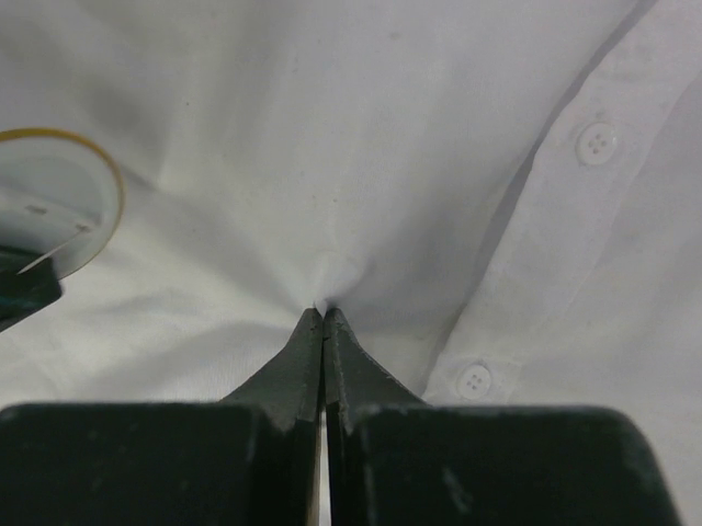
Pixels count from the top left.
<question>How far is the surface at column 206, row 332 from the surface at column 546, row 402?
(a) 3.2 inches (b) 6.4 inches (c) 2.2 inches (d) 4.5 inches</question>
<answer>d</answer>
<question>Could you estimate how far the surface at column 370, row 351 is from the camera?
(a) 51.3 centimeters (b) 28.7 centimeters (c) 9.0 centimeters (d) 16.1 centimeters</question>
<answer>d</answer>
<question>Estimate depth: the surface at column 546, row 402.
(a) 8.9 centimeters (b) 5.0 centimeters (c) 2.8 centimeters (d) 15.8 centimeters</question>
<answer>d</answer>
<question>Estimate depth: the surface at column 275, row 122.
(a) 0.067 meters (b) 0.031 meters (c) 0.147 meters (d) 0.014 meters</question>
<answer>c</answer>
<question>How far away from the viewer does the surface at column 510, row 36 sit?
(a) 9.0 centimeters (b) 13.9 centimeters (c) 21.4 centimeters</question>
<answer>b</answer>
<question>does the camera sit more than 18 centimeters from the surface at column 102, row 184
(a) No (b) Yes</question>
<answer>a</answer>
